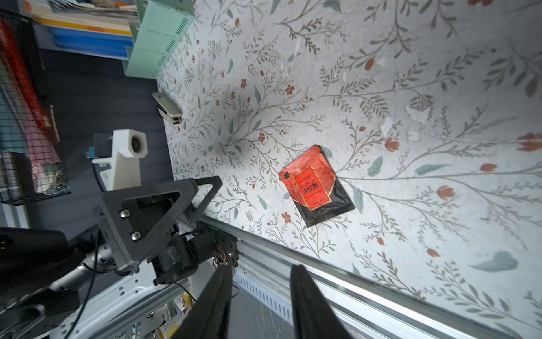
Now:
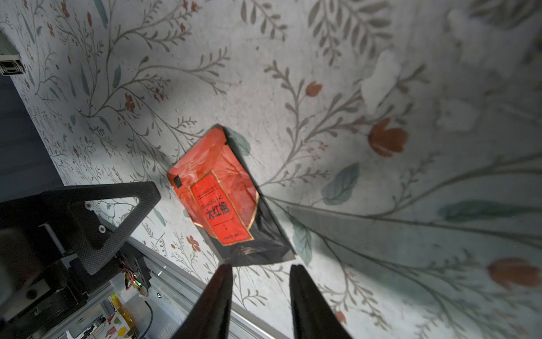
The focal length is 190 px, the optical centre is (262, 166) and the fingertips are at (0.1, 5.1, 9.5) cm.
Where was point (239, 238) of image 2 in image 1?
[322, 202]
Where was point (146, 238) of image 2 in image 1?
[246, 223]
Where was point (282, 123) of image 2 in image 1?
[348, 142]
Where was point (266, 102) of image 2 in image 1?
[341, 134]
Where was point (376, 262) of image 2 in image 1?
[394, 201]
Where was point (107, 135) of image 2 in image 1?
[237, 155]
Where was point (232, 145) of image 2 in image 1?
[323, 153]
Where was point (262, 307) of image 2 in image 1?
[332, 252]
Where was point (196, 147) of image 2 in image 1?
[302, 156]
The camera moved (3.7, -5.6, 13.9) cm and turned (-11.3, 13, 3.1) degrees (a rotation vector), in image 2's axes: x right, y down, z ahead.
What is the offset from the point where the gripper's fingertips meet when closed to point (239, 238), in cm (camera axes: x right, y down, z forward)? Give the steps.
Match in image 1: (322, 202)
Lens distortion: small
Without the rotation = (322, 202) rotated by (11.3, -13, -3.1) degrees = (277, 161)
Shift in y = 161 - 238 = -77 px
Pixels from centre = 161 - 166 = -5 px
Depth = (focal length × move down - pixels from centre × move ahead) / shift = (190 × (-5.6) - (-5) × 13.9) / (-77) = (-1064 - (-69.5)) / (-77) = -994.5 / (-77) = 12.9 cm
Right of the camera ≈ -1.6 cm
Down from the camera ≈ 4.6 cm
From the fingertips = (right, down, depth) - fingertips = (-1.6, 4.6, 12.9) - (0.1, 5.1, 9.5) = (-1.7, -0.5, 3.4) cm
Would the fingertips close on that exact spot? no
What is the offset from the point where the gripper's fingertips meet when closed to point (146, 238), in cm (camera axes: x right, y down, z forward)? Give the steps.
Match in image 1: (246, 223)
Lens distortion: small
Without the rotation = (246, 223) rotated by (11.3, -13, -3.1) degrees = (205, 187)
Shift in x = 205 - 146 = 59 px
Pixels from centre = 205 - 262 = -57 px
Depth = (focal length × move right - pixels from centre × move ahead) / shift = (190 × 3.7 - (-57) × 13.9) / 59 = (703 - (-792.3)) / 59 = 1495.3 / 59 = 25.3 cm
Right of the camera ≈ -15.4 cm
Down from the camera ≈ 9.0 cm
From the fingertips = (right, down, depth) - fingertips = (-15.4, 9.0, 25.3) - (0.1, 5.1, 9.5) = (-15.5, 3.9, 15.8) cm
Would the fingertips close on that exact spot? no
